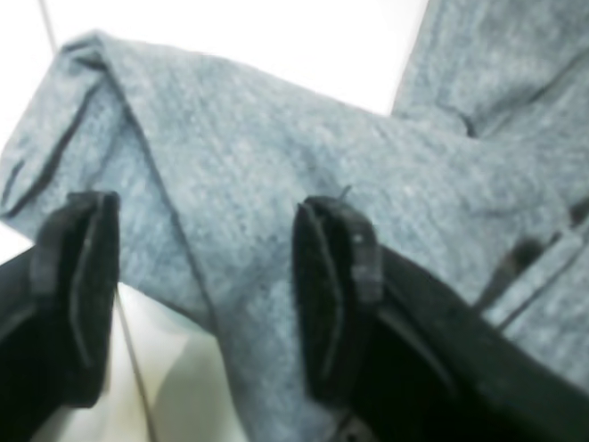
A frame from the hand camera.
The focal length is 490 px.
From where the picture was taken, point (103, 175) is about 11.2 cm away.
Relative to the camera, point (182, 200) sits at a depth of 11.2 cm.
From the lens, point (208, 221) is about 11.3 cm away.
